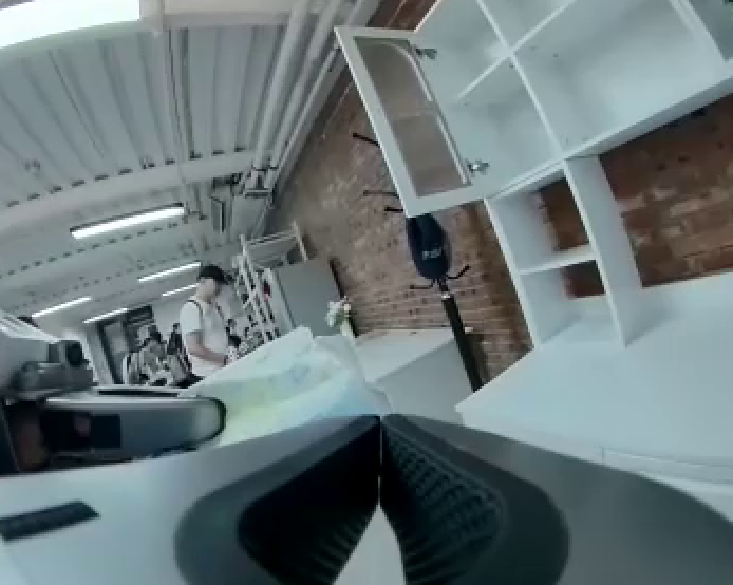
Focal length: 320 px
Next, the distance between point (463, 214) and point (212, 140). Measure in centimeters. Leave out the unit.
264.2
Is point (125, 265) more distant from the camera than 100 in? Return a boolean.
true
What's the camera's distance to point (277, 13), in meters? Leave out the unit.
1.395
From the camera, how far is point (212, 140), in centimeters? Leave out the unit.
276.7
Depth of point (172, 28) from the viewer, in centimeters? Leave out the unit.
121.3
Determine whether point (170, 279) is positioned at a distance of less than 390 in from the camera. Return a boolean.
true
